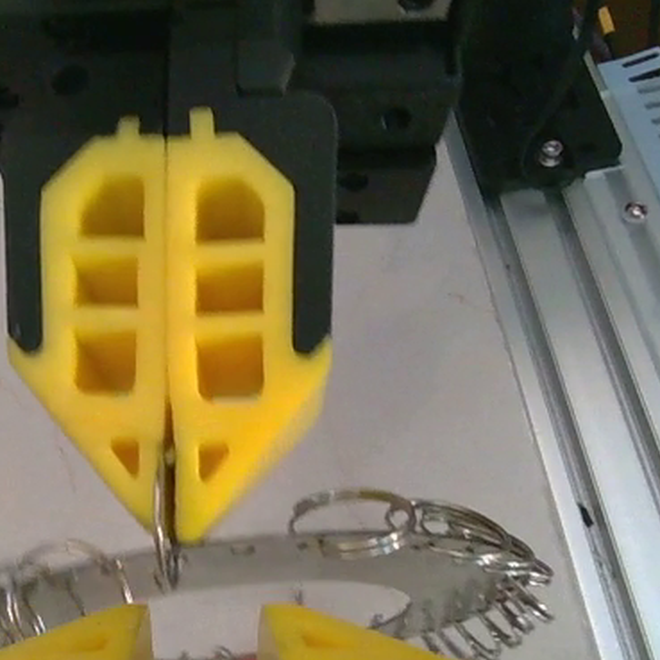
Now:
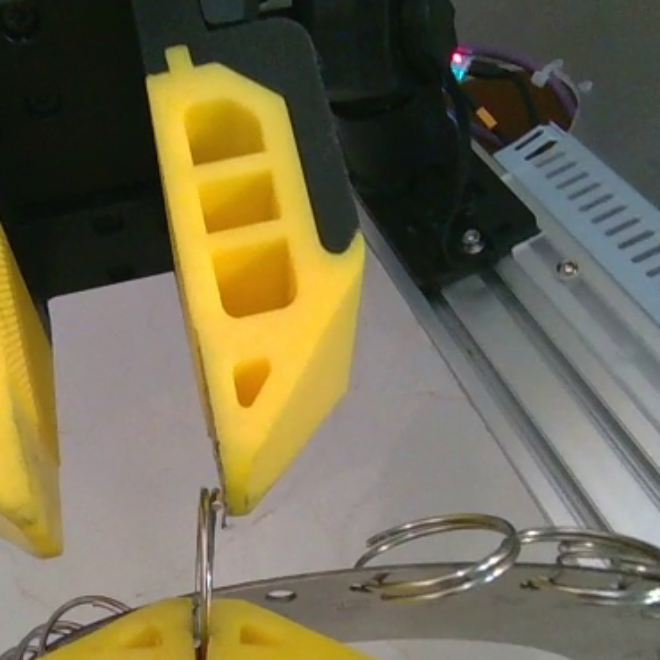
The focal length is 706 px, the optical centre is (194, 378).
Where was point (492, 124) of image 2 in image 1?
[609, 30]
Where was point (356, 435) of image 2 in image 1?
[375, 317]
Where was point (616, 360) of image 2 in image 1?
[650, 316]
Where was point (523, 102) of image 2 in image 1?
[649, 12]
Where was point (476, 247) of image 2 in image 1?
[552, 161]
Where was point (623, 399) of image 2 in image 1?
[644, 355]
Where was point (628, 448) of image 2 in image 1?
[633, 402]
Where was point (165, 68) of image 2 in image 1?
moved
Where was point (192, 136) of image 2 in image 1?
moved
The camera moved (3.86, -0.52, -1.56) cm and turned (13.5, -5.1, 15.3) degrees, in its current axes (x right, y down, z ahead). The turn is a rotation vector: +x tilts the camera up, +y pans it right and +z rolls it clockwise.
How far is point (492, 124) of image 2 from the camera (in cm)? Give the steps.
Same point in image 1: (609, 30)
Lens distortion: too large to triangulate
Estimated depth ≈ 42.7 cm
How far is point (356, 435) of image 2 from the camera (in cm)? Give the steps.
Same point in image 1: (375, 317)
Lens distortion: small
Without the rotation = (375, 317) rotated by (-13.5, 5.1, -15.3) degrees = (442, 427)
Parallax in x = 442 - 356 = 86 px
Pixels from centre = 442 - 194 = 248 px
Depth = (focal length × move right - pixels from centre × move ahead) / parallax = (706 × 3.86 - 248 × (-1.56)) / 86 = (2725.16 - (-386.88)) / 86 = 3112.04 / 86 = 36.2 cm
